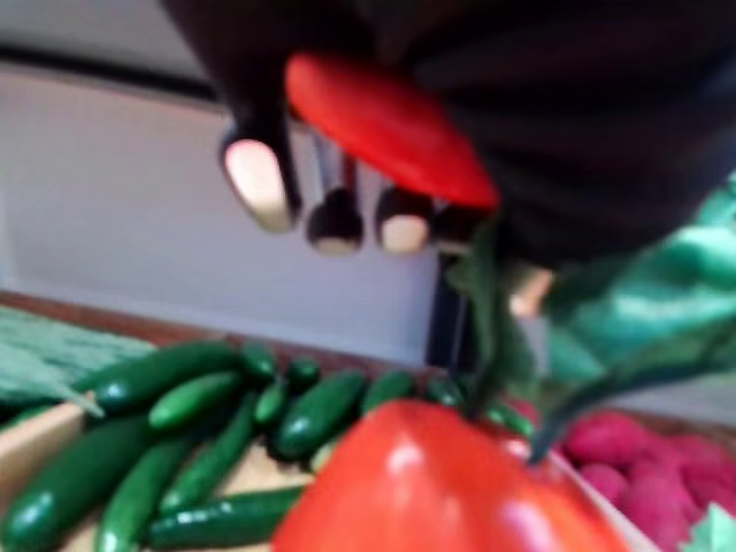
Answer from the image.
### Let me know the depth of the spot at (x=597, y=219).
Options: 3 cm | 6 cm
6 cm

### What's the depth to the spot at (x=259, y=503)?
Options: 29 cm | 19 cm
19 cm

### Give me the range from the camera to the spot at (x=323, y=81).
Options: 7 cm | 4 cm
7 cm

